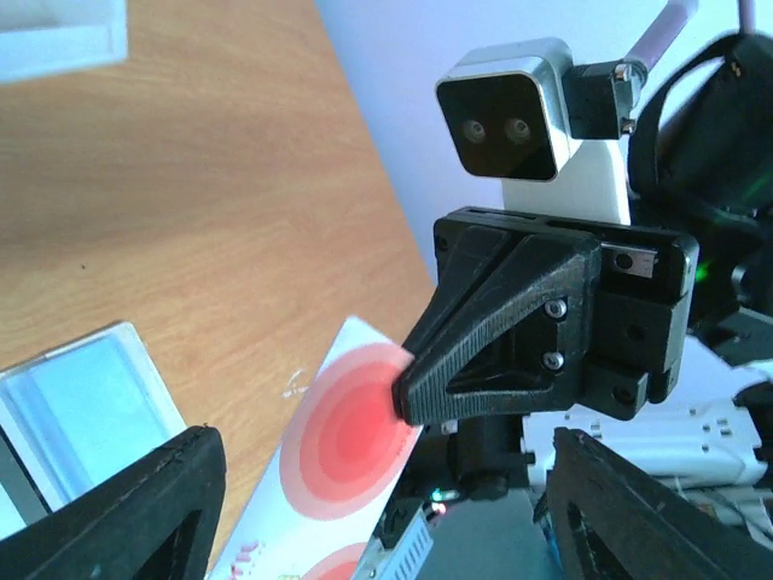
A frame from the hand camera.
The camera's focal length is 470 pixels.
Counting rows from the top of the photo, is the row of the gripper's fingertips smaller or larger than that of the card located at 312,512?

Smaller

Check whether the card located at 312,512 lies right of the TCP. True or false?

False

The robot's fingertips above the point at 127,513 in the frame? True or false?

True

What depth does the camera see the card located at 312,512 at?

Roughly 5.1 inches

